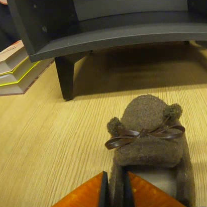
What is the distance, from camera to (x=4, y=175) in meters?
0.20

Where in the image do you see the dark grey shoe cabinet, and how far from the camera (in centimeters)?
(134, 38), 20.8 centimeters

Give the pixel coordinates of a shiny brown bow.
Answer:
(170, 133)

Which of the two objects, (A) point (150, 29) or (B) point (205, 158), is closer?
(B) point (205, 158)

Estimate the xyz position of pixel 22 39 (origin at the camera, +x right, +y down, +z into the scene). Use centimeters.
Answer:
(-12.7, -11.4, 21.8)

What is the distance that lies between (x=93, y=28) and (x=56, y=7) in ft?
0.36

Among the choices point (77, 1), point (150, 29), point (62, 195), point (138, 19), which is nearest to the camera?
point (62, 195)

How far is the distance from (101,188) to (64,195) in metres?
0.09

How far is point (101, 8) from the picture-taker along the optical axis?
1.269 feet

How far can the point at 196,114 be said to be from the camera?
0.23 metres

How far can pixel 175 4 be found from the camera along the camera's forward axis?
0.35 meters

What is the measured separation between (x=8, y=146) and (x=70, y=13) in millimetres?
381

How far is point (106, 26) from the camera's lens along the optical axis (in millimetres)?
277

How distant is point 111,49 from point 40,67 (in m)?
0.22

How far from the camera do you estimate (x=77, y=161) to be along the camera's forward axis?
0.20 m

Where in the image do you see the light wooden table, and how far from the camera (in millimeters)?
[13, 146], 248 millimeters

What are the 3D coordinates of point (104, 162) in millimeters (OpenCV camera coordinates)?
(0, 84, 193)

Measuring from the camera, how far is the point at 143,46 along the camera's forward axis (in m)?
0.46

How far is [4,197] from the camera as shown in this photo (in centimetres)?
16.6

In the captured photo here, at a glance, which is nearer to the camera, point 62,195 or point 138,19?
point 62,195
